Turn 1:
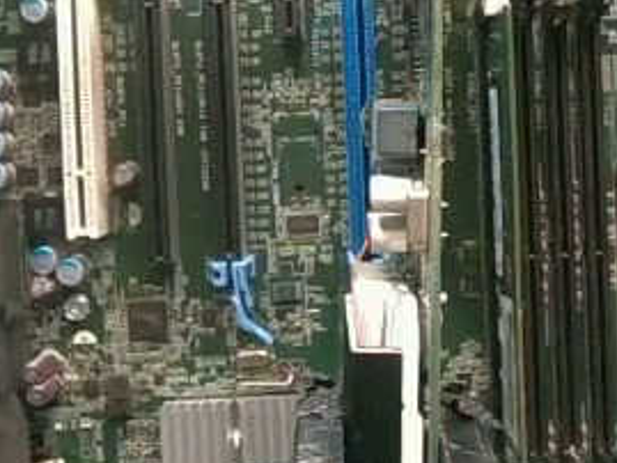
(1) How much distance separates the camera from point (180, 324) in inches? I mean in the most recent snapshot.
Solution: Maybe 10.9 in.
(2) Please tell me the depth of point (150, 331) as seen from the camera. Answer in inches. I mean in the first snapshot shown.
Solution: Its depth is about 10.9 in.
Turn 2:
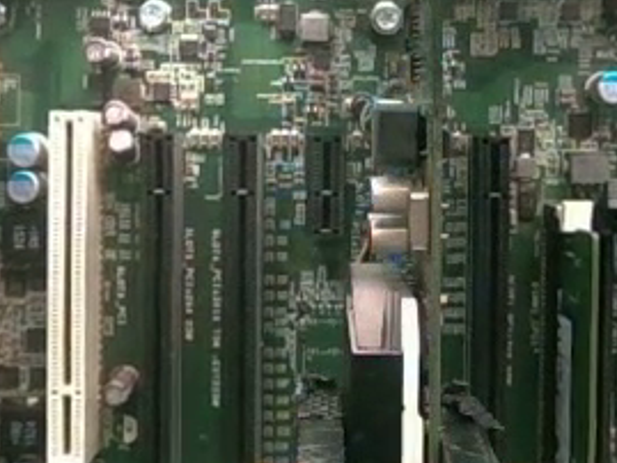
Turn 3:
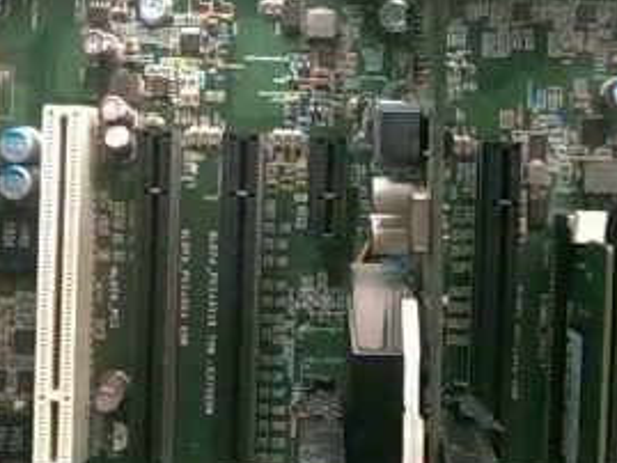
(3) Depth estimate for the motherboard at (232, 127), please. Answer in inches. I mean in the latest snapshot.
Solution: 8.7 in or so.
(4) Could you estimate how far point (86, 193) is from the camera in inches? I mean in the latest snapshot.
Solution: It's roughly 8.4 in from the lens.
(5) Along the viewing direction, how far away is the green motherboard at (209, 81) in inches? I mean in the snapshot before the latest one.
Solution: About 9.0 in.
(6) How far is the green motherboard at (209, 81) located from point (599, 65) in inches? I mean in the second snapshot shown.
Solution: The distance is about 3.9 in.
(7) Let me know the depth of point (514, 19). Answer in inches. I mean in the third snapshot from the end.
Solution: Its depth is about 10.1 in.
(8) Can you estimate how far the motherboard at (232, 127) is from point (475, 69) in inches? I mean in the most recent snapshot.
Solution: Roughly 2.4 in in a straight line.
